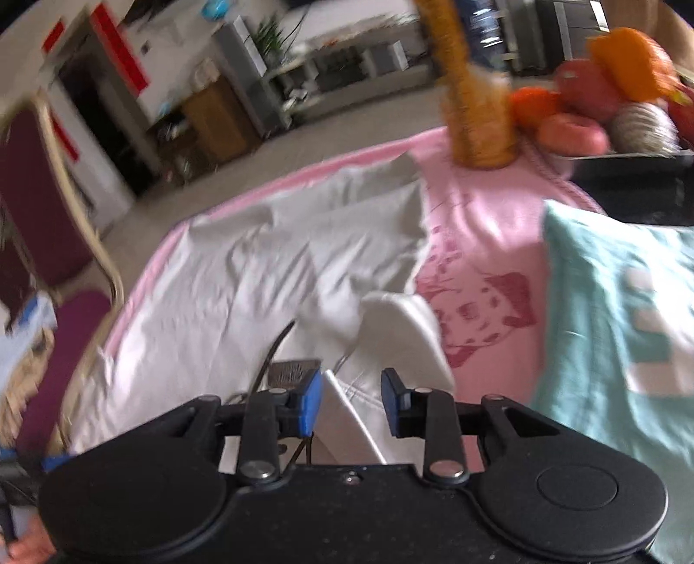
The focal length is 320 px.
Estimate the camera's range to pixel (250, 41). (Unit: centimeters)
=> 160.4cm
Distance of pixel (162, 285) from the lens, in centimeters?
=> 44.4cm
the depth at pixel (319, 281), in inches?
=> 12.5in
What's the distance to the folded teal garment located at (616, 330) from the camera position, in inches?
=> 5.3in
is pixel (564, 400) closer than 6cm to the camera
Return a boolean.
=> False
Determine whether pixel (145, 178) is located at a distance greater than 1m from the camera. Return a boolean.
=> True
